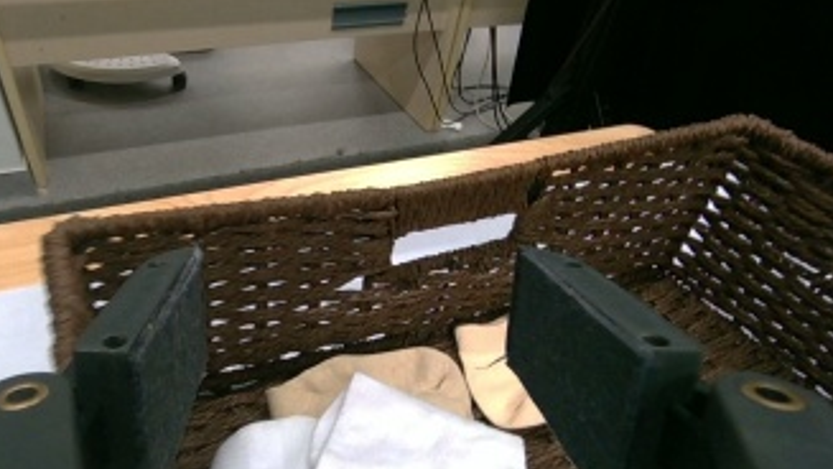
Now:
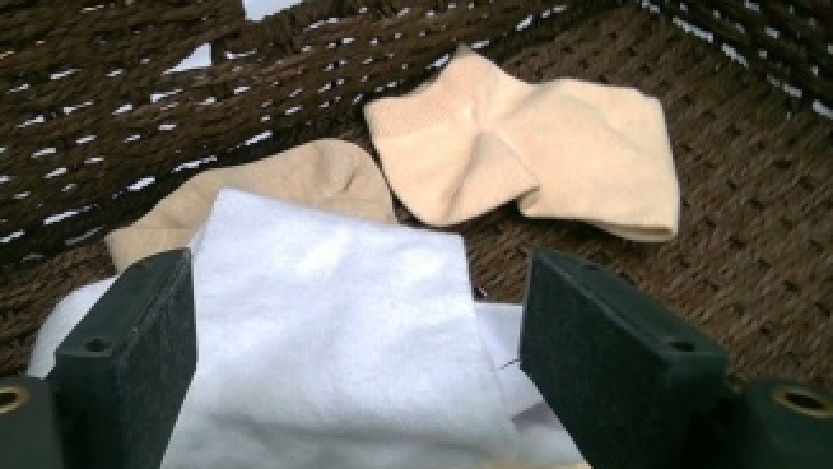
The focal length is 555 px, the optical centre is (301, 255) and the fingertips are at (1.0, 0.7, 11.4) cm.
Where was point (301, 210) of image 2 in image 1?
[410, 399]
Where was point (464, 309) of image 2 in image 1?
out of view
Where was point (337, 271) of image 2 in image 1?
[435, 445]
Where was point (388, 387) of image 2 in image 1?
out of view
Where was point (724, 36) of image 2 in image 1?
[741, 320]
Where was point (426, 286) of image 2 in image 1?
[496, 467]
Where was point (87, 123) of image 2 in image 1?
[279, 314]
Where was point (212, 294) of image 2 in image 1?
[351, 445]
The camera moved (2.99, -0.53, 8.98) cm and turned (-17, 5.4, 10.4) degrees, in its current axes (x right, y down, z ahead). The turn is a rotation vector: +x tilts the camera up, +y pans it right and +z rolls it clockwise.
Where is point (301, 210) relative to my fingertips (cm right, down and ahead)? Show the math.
In image 1: (410, 399)
Lens distortion: small
With the camera's turn undone = (410, 399) rotated by (17, -5.4, -10.4) degrees = (363, 215)
Shift in x = 363 - 301 = 62 px
Pixels from centre = 363 - 301 = 62 px
Depth = (focal length · move right - pixels from centre · move ahead) / shift = (555 · 2.99 - 62 · 8.98) / 62 = (1659.45 - 556.76) / 62 = 1102.69 / 62 = 17.8 cm
Right of the camera = (x - centre x) · depth / focal length = (301 - 301) · 17.8 / 555 = 0.0 cm
Down from the camera = (y - centre y) · depth / focal length = (210 - 255) · 17.8 / 555 = -1.4 cm
Offset = (right, down, depth) - fingertips = (0.0, -1.4, 17.8) - (1.0, 0.7, 11.4) = (-1.0, -2.1, 6.4) cm
Would closing now pinch that exact spot? no
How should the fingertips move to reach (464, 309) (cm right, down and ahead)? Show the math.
In image 1: out of view, so can't triangulate
Estimated depth ≈ 13.3 cm
Right of the camera = (x - centre x) · depth / focal length = (464 - 301) · 13.3 / 555 = 3.9 cm
Down from the camera = (y - centre y) · depth / focal length = (309 - 255) · 13.3 / 555 = 1.3 cm
Offset = (right, down, depth) - fingertips = (3.9, 1.3, 13.3) - (1.0, 0.7, 11.4) = (2.9, 0.6, 1.9) cm
Would closing now pinch that exact spot? no
